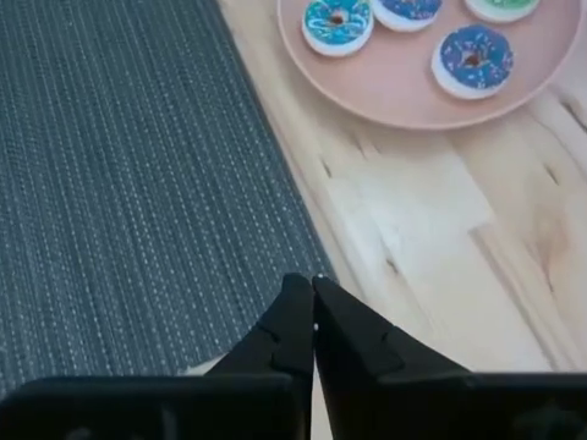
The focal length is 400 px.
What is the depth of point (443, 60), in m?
0.255
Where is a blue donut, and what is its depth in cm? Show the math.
Pixel: (476, 54)
Opposite edges: (444, 40), (510, 73)
Apparent span = √((510 − 444)² + (73 − 40)²) = 74 px
Actual span ≈ 4.6 cm
Depth = focal length × actual span ÷ apparent span = 400 × 4.6 ÷ 74 = 24.9 cm
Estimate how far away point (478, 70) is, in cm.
25.0
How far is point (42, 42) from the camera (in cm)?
31.9
